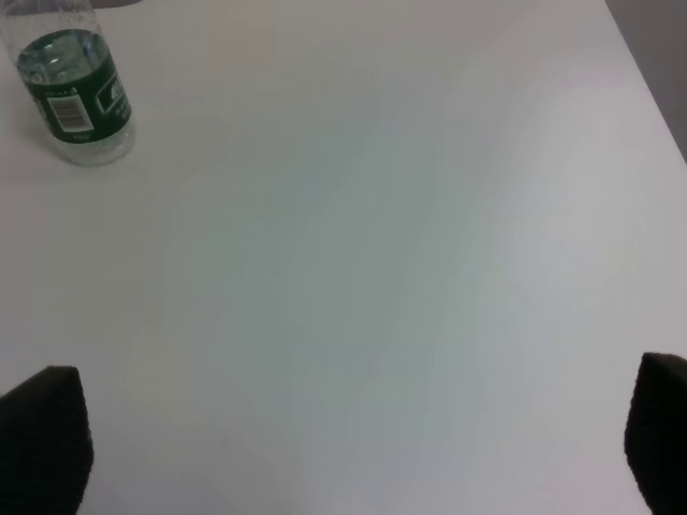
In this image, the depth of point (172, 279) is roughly 38.9cm.
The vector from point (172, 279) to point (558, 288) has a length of 22.8cm.
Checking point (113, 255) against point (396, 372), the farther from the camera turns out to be point (113, 255).
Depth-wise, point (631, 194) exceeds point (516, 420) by 9.2cm.
